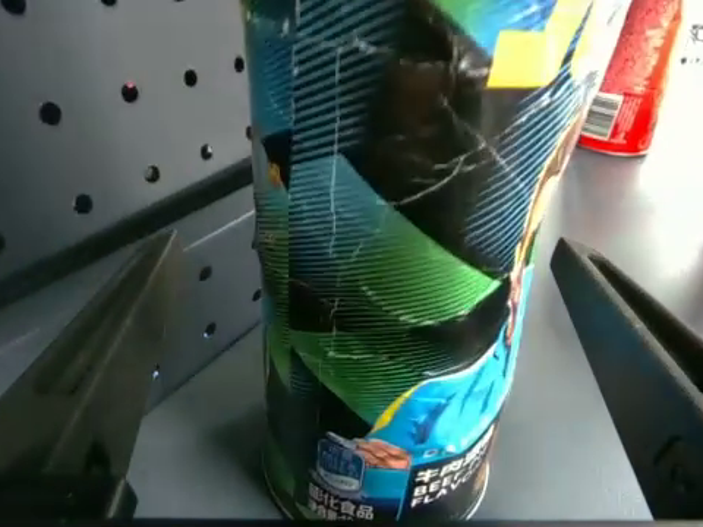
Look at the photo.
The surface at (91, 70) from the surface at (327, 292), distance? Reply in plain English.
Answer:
In the real scene, the surface at (91, 70) and the surface at (327, 292) are separated by 8.9 centimeters, point to point.
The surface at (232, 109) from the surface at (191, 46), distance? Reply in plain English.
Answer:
In the real scene, the surface at (232, 109) and the surface at (191, 46) are separated by 2.5 centimeters, point to point.
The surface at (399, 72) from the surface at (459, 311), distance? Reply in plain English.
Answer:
In the real scene, the surface at (399, 72) and the surface at (459, 311) are separated by 4.2 centimeters, point to point.
